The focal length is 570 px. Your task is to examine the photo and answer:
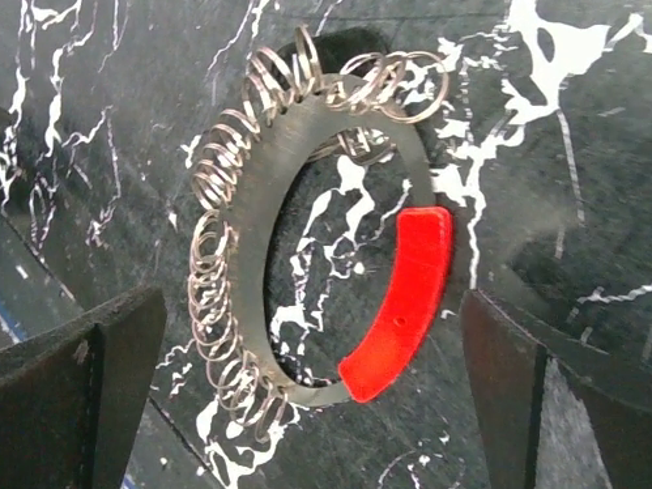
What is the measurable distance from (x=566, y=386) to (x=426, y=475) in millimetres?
141

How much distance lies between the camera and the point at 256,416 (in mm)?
252

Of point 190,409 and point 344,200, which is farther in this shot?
point 190,409

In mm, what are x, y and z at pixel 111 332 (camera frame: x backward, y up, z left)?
(-112, -17, 42)

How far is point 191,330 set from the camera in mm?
265

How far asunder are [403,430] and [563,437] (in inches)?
5.22

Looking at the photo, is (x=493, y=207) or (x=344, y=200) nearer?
(x=493, y=207)

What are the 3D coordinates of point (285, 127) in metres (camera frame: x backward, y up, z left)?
(-0.201, 0.042, 0.014)

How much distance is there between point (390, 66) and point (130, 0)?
0.14 meters

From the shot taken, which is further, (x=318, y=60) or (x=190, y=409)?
(x=190, y=409)

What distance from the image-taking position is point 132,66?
9.80 inches

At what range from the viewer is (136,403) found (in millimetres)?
128

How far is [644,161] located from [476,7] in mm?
63

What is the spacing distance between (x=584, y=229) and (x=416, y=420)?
0.300ft

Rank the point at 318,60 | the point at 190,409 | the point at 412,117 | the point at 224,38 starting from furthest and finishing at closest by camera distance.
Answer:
the point at 190,409 > the point at 224,38 > the point at 318,60 > the point at 412,117

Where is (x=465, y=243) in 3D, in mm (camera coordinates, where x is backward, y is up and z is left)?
(-177, 0, -44)

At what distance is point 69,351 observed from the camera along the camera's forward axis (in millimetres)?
99

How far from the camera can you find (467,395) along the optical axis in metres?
0.19

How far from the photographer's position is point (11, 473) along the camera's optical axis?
0.257ft

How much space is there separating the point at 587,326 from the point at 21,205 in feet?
1.01

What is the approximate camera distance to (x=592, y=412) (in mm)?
72

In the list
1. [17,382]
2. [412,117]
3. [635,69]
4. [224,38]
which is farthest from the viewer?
[224,38]

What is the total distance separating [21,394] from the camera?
82mm
